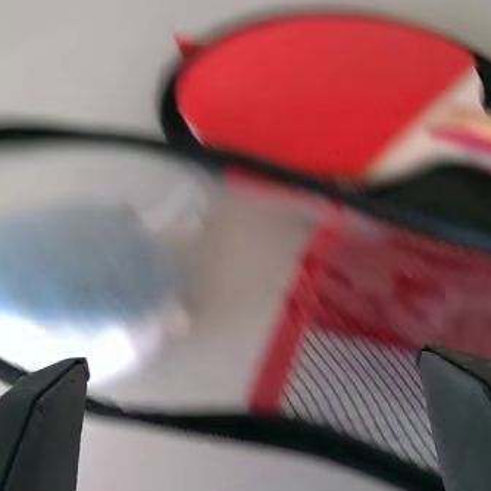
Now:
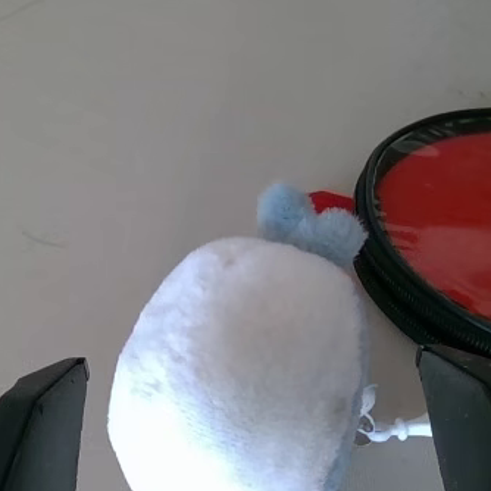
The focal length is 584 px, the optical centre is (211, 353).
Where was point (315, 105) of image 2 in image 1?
[480, 35]
